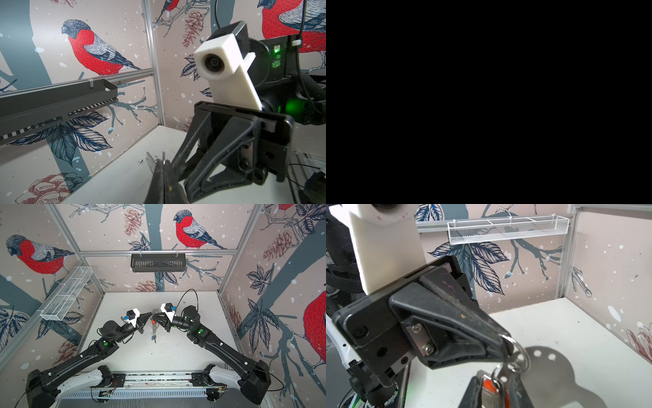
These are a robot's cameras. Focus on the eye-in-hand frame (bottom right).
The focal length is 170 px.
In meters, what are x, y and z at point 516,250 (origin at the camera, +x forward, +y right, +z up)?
(0.721, 0.121, 0.232)

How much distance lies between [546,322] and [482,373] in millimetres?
640

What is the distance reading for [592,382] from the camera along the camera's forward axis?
0.477 meters

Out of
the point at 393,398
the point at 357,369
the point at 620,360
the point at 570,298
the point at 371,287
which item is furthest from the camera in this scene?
the point at 570,298

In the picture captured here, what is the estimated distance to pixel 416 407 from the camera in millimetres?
461

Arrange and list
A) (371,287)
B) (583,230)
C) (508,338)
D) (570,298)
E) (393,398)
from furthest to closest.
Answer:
(570,298) → (583,230) → (393,398) → (371,287) → (508,338)

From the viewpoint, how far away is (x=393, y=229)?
0.113 meters

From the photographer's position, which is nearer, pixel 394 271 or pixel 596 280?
pixel 394 271

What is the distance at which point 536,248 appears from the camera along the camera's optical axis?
0.740 m

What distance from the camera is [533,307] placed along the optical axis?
0.779 meters

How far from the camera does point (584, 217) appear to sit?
656mm

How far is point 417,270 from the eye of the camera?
0.144 metres

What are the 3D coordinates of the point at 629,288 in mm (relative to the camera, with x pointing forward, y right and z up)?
(556, 487, 58)

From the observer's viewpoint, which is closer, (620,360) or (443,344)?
(443,344)

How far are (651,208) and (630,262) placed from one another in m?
0.170

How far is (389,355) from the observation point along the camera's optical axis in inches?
5.09

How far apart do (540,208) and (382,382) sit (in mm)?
740

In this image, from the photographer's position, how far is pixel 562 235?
739mm

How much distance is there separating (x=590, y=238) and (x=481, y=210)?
0.459 metres

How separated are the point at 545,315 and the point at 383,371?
0.673 metres

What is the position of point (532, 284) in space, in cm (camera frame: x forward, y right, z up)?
(82.8, 22.1, 10.3)

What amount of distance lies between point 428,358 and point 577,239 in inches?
31.59

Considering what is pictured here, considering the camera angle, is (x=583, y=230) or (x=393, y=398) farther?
(x=583, y=230)
